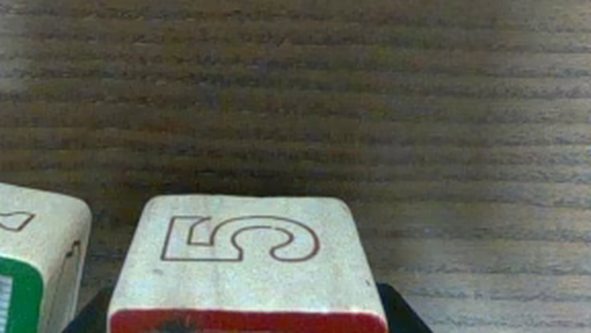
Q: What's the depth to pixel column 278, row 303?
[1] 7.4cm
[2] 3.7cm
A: 1
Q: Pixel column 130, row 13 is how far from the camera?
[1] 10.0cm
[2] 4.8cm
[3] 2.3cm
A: 1
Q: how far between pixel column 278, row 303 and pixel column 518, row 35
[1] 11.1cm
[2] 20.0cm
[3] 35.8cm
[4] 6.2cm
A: 4
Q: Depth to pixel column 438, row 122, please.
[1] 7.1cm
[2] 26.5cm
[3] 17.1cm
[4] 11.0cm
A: 4
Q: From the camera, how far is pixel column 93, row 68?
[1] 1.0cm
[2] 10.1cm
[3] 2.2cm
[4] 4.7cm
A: 2
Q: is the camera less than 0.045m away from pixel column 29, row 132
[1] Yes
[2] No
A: 2
